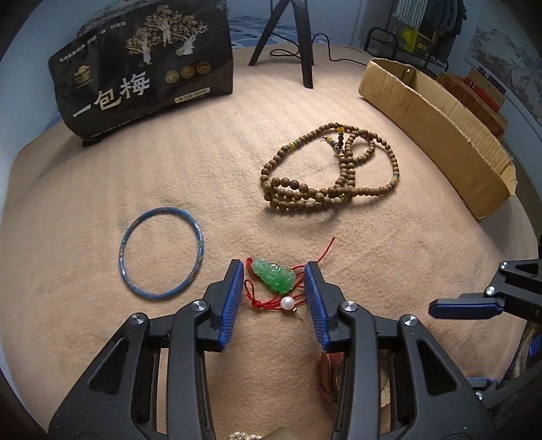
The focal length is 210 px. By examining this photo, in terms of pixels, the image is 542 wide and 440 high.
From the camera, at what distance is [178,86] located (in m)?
0.198

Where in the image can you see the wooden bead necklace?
(330,176)

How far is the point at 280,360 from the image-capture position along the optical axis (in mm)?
102

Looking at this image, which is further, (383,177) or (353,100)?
(353,100)

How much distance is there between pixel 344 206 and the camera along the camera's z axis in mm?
156

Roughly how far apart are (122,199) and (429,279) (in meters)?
0.268

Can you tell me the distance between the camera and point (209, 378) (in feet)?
0.301

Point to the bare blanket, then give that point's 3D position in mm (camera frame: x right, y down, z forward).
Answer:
[101, 189], at (-168, -24, 154)

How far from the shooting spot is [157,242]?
134 millimetres

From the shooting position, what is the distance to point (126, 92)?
17.1 cm

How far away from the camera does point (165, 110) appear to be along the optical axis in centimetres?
21.7

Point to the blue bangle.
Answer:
(161,252)

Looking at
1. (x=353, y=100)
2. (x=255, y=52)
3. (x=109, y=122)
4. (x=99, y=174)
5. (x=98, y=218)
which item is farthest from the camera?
(x=255, y=52)

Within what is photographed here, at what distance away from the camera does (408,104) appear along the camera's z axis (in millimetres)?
187

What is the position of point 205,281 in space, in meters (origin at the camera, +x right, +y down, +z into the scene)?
(-0.042, 0.043, 0.124)

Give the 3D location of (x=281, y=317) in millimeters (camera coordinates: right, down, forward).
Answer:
(6, 63, 115)

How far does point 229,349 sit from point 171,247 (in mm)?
79

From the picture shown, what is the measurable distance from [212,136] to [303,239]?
13.3cm

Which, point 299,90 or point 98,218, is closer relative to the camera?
point 98,218

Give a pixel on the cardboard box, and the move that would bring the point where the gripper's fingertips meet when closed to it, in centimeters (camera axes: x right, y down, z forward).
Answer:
[437,125], offset (18.7, -13.5, 3.4)

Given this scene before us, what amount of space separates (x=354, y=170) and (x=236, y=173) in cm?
10.6
